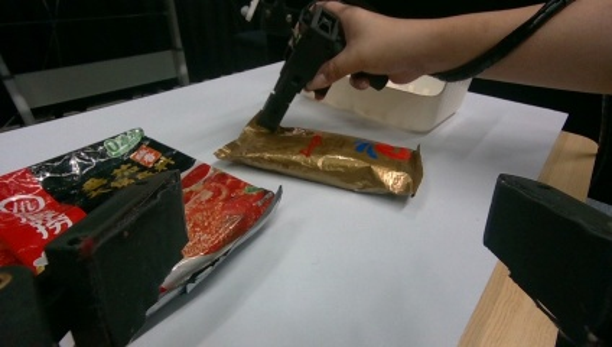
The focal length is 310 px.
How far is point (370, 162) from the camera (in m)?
0.287
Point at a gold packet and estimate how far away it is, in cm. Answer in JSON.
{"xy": [355, 164], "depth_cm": 28.8}
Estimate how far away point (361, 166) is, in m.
0.285
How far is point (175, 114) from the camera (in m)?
0.427
